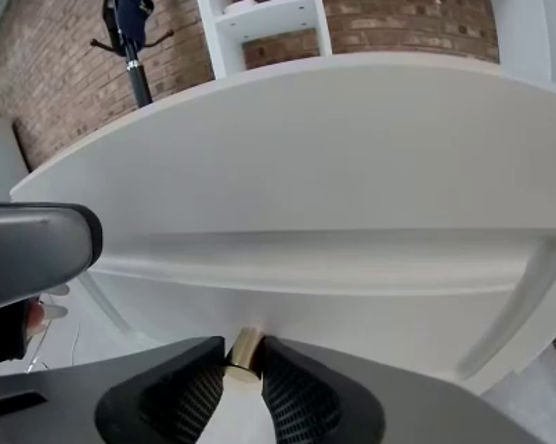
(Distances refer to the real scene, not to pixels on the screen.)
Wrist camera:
(1) What's the spatial distance between pixel [76, 126] and pixel [115, 72]? Tell me briefly.
Solution: 51.3 centimeters or so.
(2) What's the spatial distance between pixel [140, 54] and pixel [143, 58]? Tell me briefly.
Solution: 2.9 centimeters or so.
(3) What's the spatial distance between pixel [143, 75] and pixel [303, 47]? Tell me briefly.
Solution: 57.4 centimeters or so.
(4) Say which is nearer to the lens: pixel [143, 58] or pixel [143, 75]. Tell me briefly.
Solution: Pixel [143, 75] is the nearer one.
(5) Give me the depth of pixel [115, 72]. Tell me briefly.
Solution: It's roughly 75.6 centimeters from the lens.
